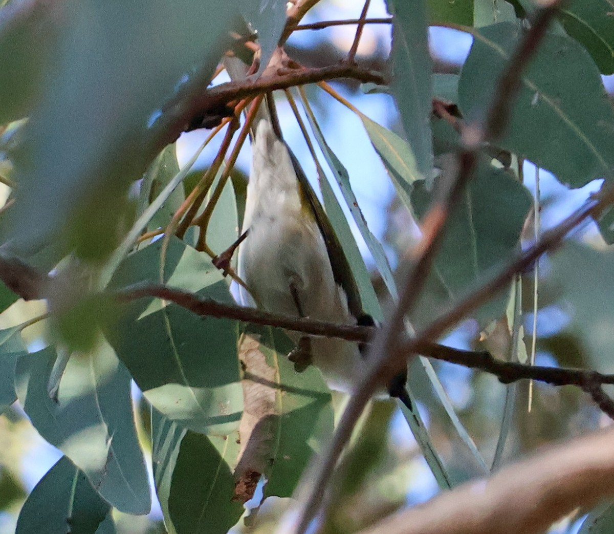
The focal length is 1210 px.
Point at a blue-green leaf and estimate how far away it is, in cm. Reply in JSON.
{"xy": [180, 341], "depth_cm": 36.0}
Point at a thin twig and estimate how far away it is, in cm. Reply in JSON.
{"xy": [341, 23], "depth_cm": 38.5}
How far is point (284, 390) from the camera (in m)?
0.397
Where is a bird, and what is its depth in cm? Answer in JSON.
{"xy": [299, 258], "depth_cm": 46.3}
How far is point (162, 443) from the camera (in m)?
0.387
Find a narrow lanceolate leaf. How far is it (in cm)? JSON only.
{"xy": [353, 206], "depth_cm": 38.0}
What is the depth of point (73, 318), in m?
0.209
